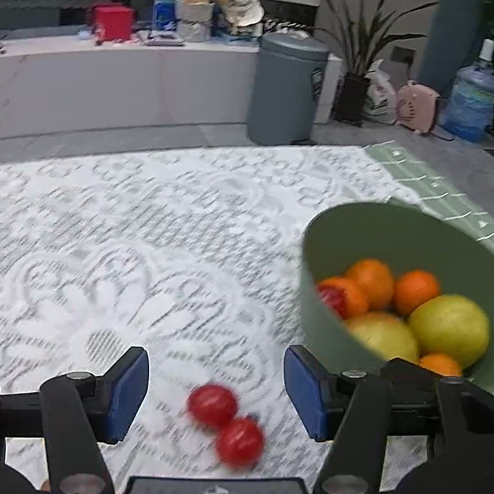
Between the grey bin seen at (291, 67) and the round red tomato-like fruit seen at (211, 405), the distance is 1378 millimeters.
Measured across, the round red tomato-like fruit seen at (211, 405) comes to 31 millimeters.
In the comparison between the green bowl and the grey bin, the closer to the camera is the green bowl.
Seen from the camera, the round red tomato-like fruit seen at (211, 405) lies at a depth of 260 millimeters.
